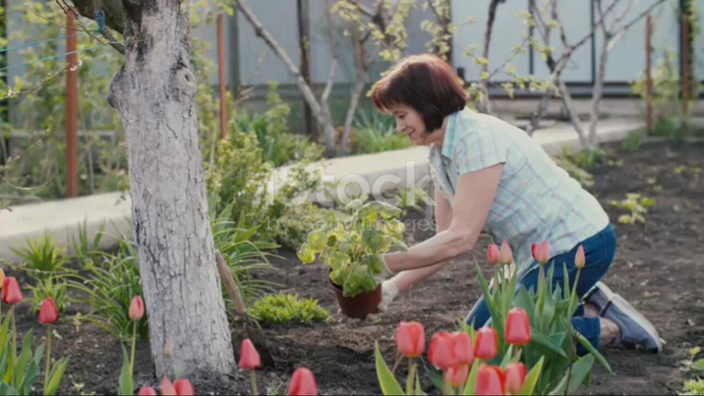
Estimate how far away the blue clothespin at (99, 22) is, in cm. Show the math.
Endpoints: (98, 10), (101, 32)
True size ≈ 6.9 cm
Size in the image = sqrt((101 - 98)^2 + (32 - 10)^2) = 22 px
Focal length ≈ 1080 px
Distance = focal length * true size / size in the image = 1080 * 6.9 / 22 = 338.7 cm
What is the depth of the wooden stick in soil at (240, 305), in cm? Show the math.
Endpoints: (214, 252), (270, 367)
True size ≈ 43.2 cm
Size in the image = sqrt((270 - 214)^2 + (367 - 252)^2) = 128 px
Distance = focal length * true size / size in the image = 1080 * 43.2 / 128 = 364.5 cm
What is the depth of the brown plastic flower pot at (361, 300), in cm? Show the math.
Endpoints: (335, 296), (381, 296)
True size ≈ 16.0 cm
Size in the image = 381 - 335 = 46 px
Distance = focal length * true size / size in the image = 1080 * 16.0 / 46 = 375.7 cm
